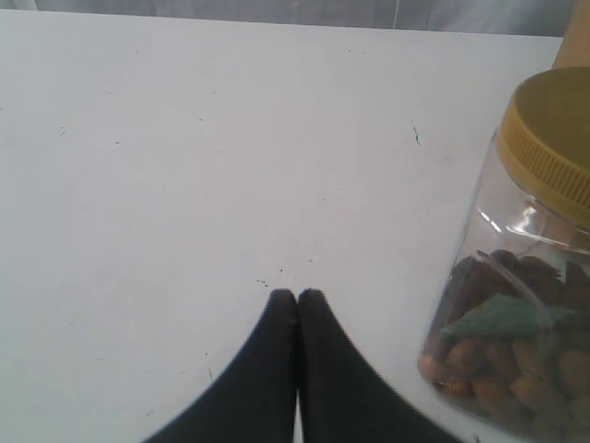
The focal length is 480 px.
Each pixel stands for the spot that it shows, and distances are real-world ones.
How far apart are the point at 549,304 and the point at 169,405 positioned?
18.7 cm

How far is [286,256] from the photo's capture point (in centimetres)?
33.2

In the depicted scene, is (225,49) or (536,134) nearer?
(536,134)

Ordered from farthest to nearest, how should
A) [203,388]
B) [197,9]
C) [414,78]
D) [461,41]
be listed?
[197,9] → [461,41] → [414,78] → [203,388]

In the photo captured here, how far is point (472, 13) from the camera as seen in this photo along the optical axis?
70.7 cm

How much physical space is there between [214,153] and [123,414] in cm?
23.4

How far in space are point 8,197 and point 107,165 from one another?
7.7cm

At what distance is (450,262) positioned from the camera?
1.090 feet

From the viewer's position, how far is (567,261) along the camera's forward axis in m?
0.177

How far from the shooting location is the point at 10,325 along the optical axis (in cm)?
28.9

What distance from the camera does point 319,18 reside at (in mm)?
739

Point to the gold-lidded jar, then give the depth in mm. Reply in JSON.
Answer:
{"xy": [525, 277], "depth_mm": 190}

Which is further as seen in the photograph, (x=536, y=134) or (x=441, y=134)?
(x=441, y=134)

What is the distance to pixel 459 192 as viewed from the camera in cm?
39.0

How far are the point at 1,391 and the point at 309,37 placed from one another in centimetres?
52.2

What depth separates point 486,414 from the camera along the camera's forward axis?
248 millimetres

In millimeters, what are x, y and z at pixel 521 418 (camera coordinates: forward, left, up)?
(239, -109, -94)

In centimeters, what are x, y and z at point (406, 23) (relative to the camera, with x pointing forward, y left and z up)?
(72.9, -17.2, 30.5)
